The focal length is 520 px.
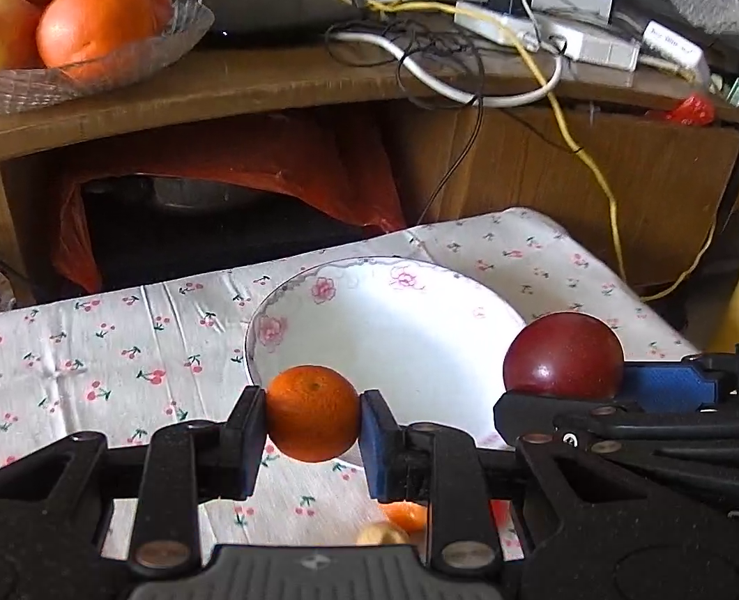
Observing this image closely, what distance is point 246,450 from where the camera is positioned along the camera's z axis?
11.1cm

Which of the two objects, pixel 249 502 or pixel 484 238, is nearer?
pixel 249 502

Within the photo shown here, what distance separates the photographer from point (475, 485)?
82 millimetres

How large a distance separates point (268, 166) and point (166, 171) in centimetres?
8.9

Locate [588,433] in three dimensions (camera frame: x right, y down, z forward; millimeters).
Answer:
(59, 36, 127)

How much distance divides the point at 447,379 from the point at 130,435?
199 millimetres

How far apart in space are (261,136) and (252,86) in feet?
0.400

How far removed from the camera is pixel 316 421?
0.139m

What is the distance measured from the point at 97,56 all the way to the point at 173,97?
0.206ft

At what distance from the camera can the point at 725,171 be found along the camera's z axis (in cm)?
56.3

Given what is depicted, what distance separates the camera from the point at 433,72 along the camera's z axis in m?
0.392

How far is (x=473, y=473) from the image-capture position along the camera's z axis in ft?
0.283

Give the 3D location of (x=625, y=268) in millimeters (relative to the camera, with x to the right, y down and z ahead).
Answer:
(327, -36, 602)

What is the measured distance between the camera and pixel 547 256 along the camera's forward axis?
0.451 m

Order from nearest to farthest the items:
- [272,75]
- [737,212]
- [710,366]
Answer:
[710,366]
[272,75]
[737,212]

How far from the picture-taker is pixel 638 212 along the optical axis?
0.554m

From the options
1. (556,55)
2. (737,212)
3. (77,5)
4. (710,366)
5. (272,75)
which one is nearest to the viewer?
(710,366)

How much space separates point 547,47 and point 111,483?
1.767 feet

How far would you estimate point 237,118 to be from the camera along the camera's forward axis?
467 mm

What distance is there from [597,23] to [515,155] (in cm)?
29.2

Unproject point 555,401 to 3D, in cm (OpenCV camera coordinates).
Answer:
(5.6, 3.0, 14.5)

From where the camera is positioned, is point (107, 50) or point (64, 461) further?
point (107, 50)

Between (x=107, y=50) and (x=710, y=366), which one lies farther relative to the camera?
(x=107, y=50)
